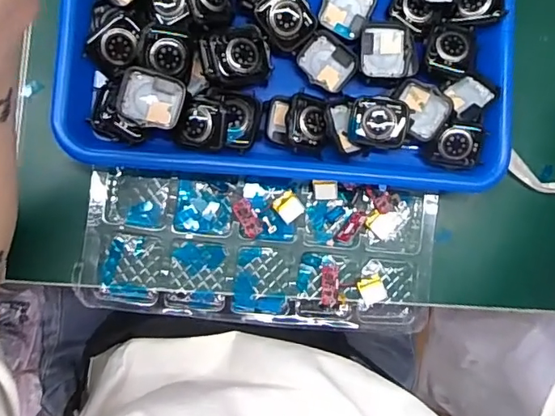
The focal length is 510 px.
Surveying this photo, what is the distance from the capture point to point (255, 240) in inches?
15.22

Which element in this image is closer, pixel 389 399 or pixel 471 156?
pixel 389 399

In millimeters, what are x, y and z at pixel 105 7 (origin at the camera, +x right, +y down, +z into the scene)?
(-120, -139, 355)

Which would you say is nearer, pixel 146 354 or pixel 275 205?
pixel 275 205

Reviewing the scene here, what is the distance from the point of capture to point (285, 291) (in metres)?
0.39

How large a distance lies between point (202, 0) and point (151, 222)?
0.16m

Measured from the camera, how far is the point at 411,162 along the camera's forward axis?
39.9cm

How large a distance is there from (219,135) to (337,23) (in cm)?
13.0

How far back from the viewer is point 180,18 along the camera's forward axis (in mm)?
353

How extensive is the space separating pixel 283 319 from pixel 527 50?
0.32 metres

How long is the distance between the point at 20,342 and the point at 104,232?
0.60 meters

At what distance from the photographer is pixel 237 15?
14.70 inches

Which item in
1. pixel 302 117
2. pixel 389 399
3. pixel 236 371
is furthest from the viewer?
pixel 236 371

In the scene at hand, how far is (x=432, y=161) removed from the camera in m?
0.39

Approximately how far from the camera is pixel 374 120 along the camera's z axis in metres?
0.37

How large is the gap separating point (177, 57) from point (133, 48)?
0.098 ft

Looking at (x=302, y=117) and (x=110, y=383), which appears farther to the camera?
(x=110, y=383)

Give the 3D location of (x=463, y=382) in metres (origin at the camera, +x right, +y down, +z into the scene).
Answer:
(0.309, 0.290, 0.848)

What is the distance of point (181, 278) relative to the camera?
1.266ft

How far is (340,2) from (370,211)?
0.16 metres

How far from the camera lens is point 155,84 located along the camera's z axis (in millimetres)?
352

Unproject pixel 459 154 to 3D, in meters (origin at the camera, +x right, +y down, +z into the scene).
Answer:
(0.136, -0.040, 0.382)

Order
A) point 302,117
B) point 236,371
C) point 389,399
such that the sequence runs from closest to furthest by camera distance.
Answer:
point 389,399 → point 302,117 → point 236,371
